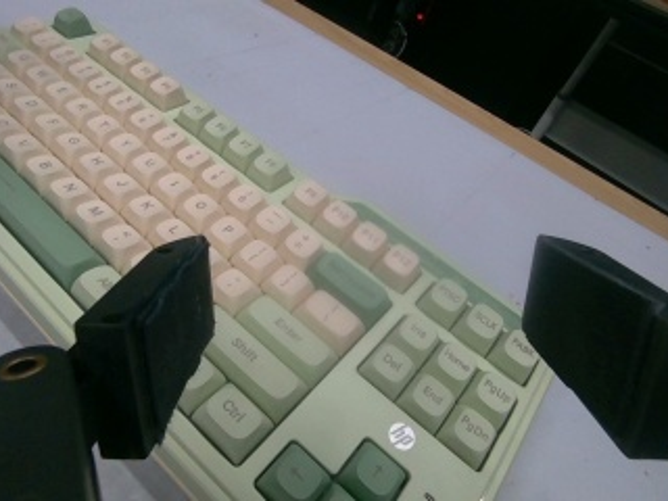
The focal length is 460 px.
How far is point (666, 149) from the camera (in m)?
1.396
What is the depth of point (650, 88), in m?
1.348
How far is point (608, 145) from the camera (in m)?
1.481
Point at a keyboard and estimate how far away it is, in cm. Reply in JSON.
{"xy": [362, 393], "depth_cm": 17.5}
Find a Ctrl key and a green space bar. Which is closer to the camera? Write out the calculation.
Ctrl key: pixel (230, 420), depth ≈ 15.1 cm
Green space bar: pixel (15, 203), depth ≈ 18.8 cm
Comparison: 15.1 < 18.8
Answer: Ctrl key
